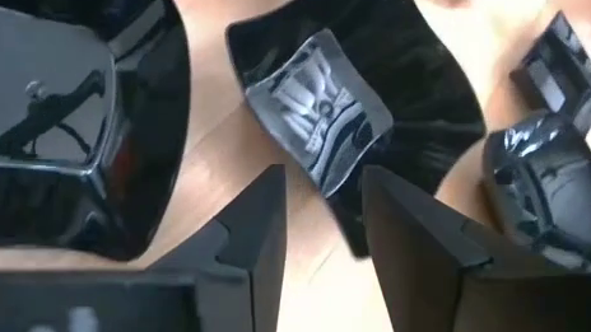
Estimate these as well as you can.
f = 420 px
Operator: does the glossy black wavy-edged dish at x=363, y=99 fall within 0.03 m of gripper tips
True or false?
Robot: false
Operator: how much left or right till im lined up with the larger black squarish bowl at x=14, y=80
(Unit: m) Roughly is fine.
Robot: 0.09 m left
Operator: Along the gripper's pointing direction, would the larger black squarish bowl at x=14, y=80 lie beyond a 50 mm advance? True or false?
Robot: false
